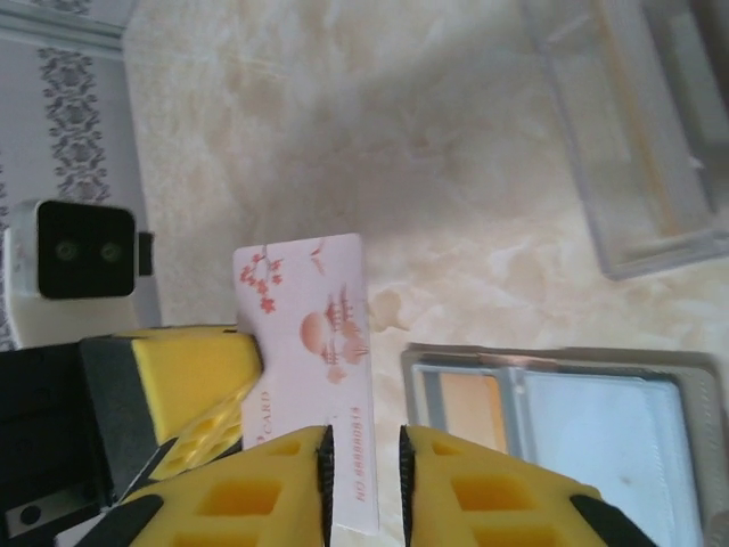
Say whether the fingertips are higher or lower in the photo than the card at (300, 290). In the photo, the fingertips appear lower than the card at (300, 290).
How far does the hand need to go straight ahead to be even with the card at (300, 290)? The card at (300, 290): 5.4 centimeters.
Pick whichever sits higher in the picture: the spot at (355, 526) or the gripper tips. In the picture, the gripper tips appear higher than the spot at (355, 526).
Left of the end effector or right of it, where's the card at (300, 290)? That's left.
